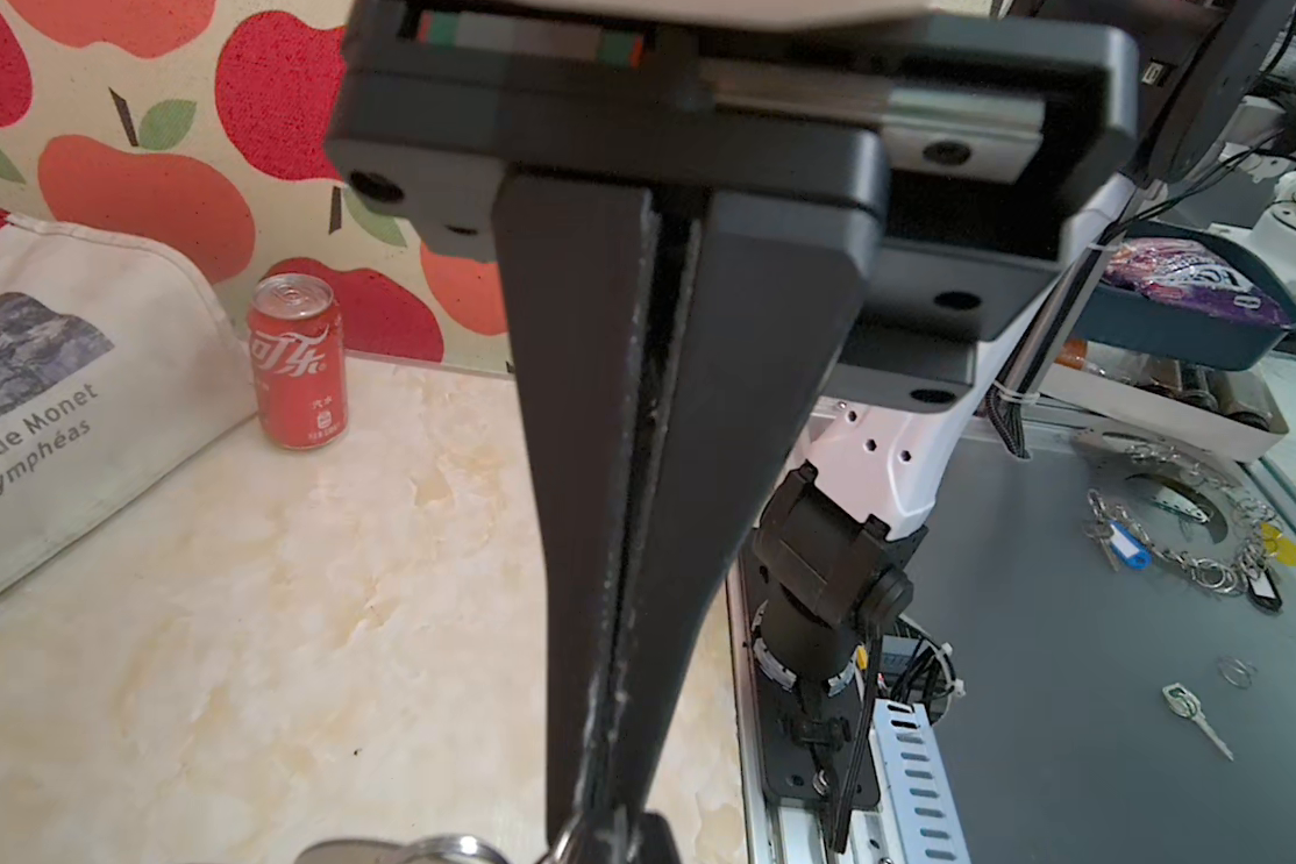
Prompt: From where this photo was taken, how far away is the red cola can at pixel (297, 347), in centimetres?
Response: 54.9 cm

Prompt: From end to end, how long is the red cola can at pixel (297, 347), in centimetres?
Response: 12.4 cm

